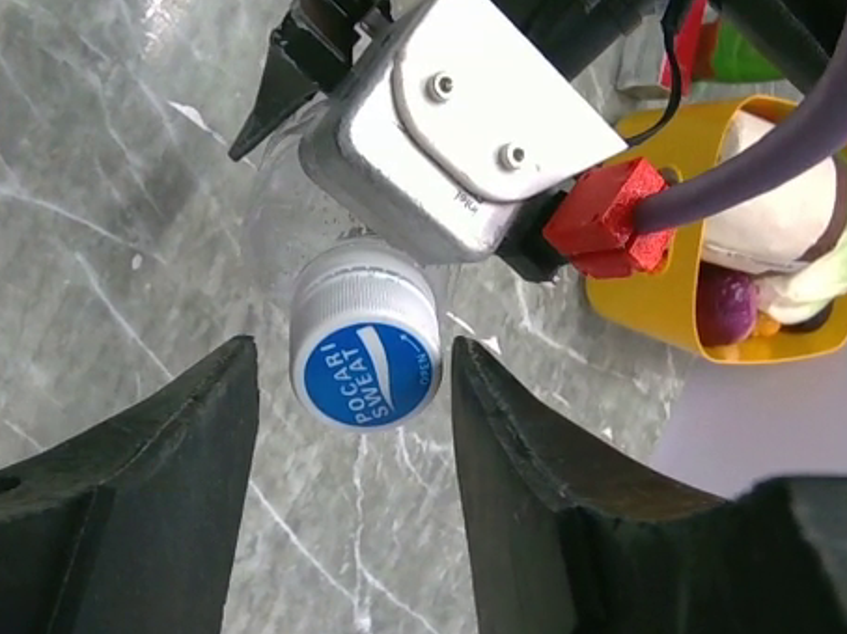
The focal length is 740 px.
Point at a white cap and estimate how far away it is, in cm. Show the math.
Position in the image: (366, 347)
Edges: (361, 239), (369, 429)
Size in pixels = √((369 - 361)² + (429 - 239)²) = 190 px
Real size ≈ 3.8 cm
Distance = focal length · real size / size in pixels = 740 · 3.8 / 190 = 14.8 cm
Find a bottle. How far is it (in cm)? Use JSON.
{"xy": [361, 304], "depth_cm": 13.6}
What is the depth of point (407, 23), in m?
0.142
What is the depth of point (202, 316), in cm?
43.4
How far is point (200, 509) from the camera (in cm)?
10.4
